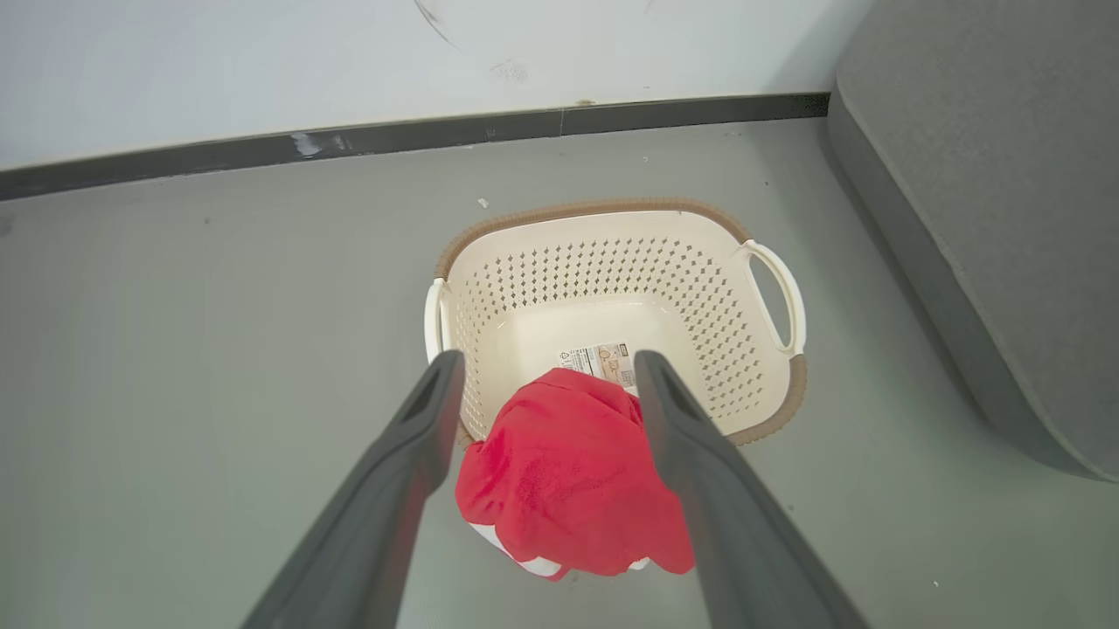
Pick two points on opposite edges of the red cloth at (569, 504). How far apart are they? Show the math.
True size ≈ 13.1 cm
Edges: (521, 388), (597, 573)
Size in the image = √((597 − 521)² + (573 − 388)²) = 200 px
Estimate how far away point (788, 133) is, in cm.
66.8
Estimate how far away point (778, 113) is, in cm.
66.4
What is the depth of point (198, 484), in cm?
40.6
